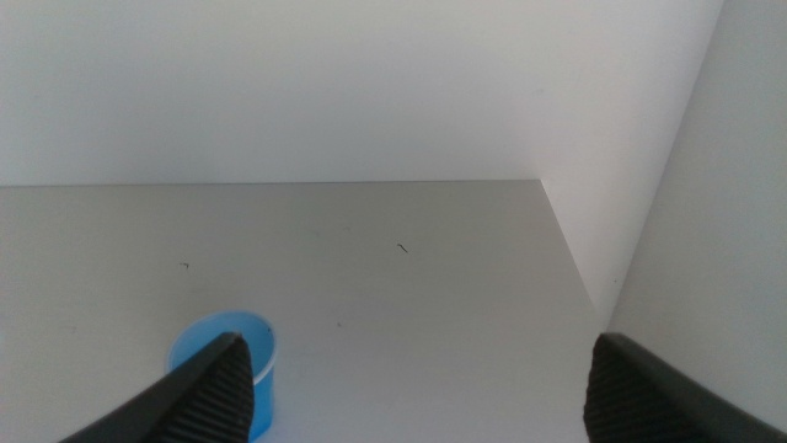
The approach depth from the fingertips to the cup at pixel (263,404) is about 217mm.
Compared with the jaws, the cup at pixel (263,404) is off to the left.
